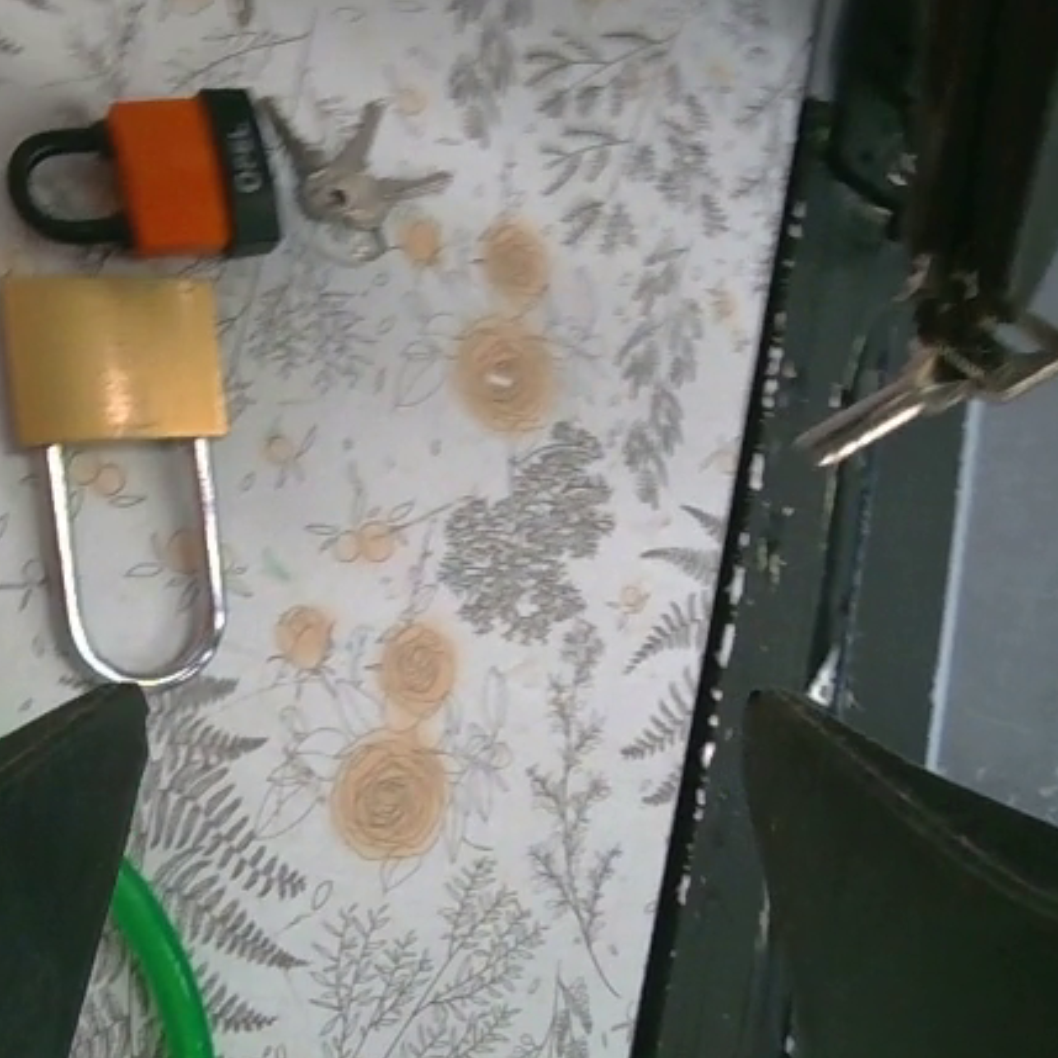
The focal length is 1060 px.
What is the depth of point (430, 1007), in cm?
33.2
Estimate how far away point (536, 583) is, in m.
0.366
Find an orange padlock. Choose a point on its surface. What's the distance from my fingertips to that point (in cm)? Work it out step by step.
Where the fingertips would meet: pixel (443, 705), depth ≈ 14.9 cm
Orange padlock: pixel (181, 146), depth ≈ 29.6 cm
Ahead = object depth - fingertip depth = 29.6 - 14.9 = 14.7 cm
Right of the fingertips ≈ -7.6 cm
Down from the fingertips ≈ -13.8 cm
Total distance = sqrt(ahead^2 + right^2 + down^2) = sqrt(14.7^2 + (-7.6)^2 + (-13.8)^2) = 21.5 cm
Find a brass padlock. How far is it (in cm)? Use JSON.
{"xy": [109, 336], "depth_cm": 28.4}
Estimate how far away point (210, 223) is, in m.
0.300
